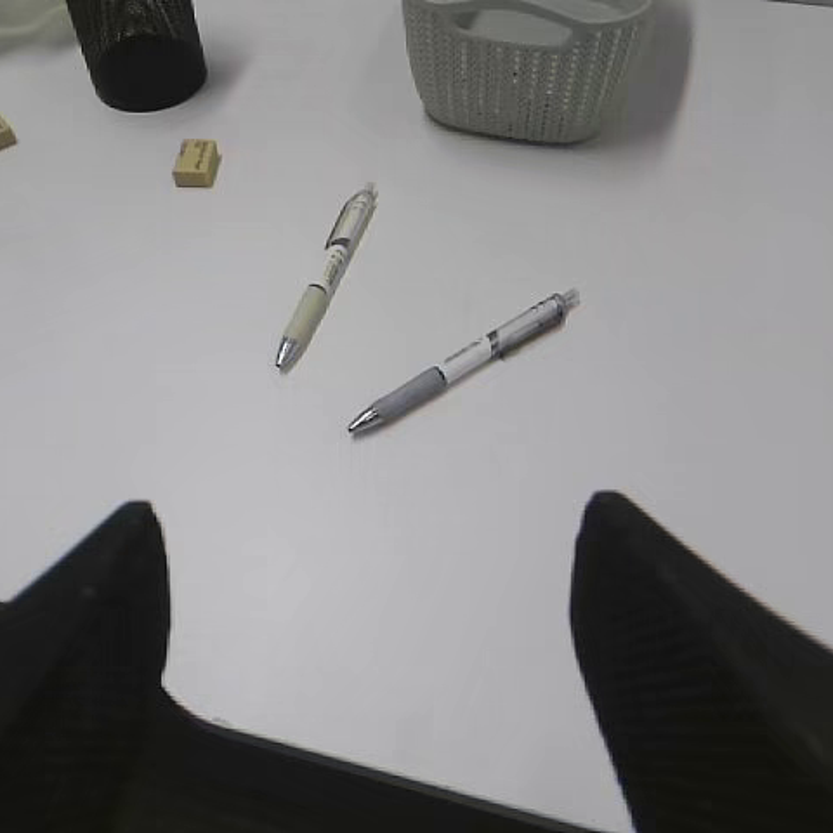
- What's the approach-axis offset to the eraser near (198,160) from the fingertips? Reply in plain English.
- 425 mm along the approach axis.
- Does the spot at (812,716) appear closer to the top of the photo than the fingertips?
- No.
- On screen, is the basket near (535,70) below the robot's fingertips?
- No.
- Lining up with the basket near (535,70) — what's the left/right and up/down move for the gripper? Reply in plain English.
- Shift it 98 mm to the right and 35 mm up.
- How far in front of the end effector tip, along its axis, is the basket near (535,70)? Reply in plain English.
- That'd be 404 mm.
